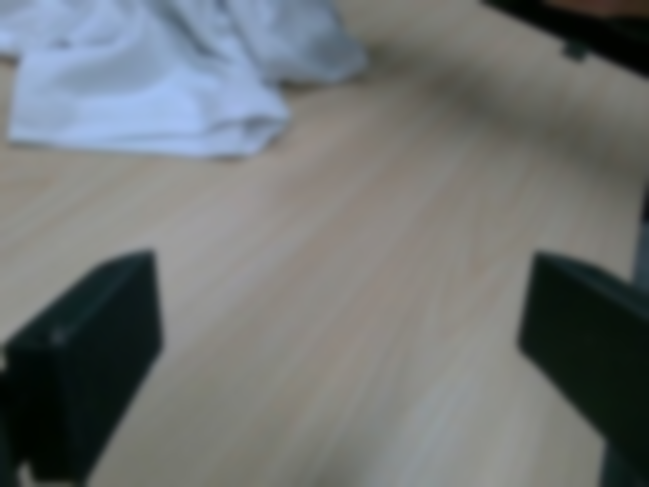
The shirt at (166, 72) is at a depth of 9.2 in.
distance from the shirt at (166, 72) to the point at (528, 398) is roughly 9.1 in
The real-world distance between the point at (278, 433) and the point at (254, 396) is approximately 0.6 in.
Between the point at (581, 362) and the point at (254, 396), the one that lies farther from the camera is the point at (254, 396).
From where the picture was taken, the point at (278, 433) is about 5.5 in away.
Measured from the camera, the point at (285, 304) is 6.7 in away.
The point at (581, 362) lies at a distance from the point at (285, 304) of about 4.3 in.
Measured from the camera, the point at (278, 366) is 6.1 in away.
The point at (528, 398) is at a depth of 6.7 in.
